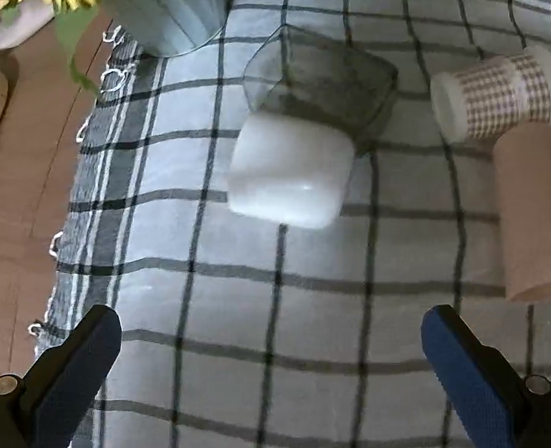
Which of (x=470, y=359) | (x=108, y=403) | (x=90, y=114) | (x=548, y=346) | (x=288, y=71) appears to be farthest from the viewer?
(x=90, y=114)

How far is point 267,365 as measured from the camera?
0.732 feet

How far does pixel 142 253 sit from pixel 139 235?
1.5cm

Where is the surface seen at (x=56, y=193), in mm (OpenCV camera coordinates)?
(-202, -26, 296)

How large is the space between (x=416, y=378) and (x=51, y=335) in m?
0.271

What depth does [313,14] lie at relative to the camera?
31.0 centimetres

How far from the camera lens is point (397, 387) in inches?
8.14

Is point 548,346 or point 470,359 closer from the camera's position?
point 470,359

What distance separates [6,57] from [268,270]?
50.1 cm

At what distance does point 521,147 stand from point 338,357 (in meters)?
0.176

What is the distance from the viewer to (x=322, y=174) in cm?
19.9

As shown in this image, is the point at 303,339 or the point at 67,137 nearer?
the point at 303,339

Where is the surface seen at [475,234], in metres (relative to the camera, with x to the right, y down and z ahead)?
(0.138, 0.009, 0.228)

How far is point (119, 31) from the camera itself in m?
0.343

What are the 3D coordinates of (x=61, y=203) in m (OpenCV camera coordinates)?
(-0.192, -0.016, 0.291)

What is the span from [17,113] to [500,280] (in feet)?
1.666

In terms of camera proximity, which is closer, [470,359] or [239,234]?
[470,359]

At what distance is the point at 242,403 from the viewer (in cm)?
21.7

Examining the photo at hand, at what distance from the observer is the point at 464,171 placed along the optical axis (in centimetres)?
24.3

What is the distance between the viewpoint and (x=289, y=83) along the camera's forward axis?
261 millimetres

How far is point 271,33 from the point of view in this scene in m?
0.308

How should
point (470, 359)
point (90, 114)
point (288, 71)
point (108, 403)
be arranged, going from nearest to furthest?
1. point (470, 359)
2. point (108, 403)
3. point (288, 71)
4. point (90, 114)

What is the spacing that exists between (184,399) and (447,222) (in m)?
0.214
